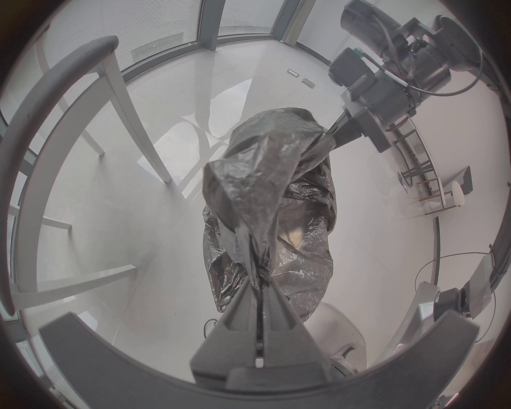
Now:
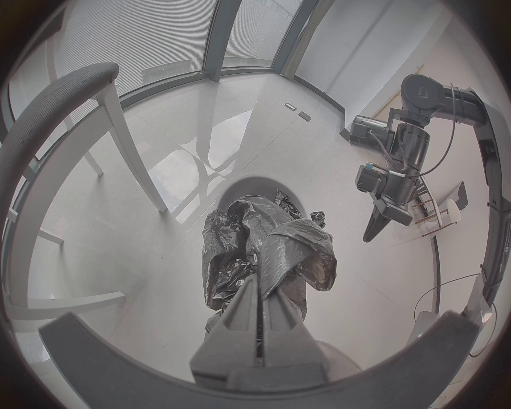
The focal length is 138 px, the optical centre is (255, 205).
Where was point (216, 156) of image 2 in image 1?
[217, 126]
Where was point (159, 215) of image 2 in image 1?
[164, 186]
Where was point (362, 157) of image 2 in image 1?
hidden
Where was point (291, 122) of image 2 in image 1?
[294, 89]
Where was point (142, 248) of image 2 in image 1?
[149, 219]
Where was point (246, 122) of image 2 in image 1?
[246, 90]
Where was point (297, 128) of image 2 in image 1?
[300, 95]
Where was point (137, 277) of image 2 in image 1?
[146, 248]
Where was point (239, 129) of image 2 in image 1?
[239, 97]
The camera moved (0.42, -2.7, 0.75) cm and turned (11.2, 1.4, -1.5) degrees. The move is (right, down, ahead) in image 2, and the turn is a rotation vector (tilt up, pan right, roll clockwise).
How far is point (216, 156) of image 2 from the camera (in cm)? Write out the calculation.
Same point in image 1: (217, 126)
Lens distortion: too large to triangulate
Depth ≈ 61.5 cm
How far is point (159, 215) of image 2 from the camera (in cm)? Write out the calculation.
Same point in image 1: (164, 186)
Lens distortion: too large to triangulate
Depth ≈ 43.1 cm
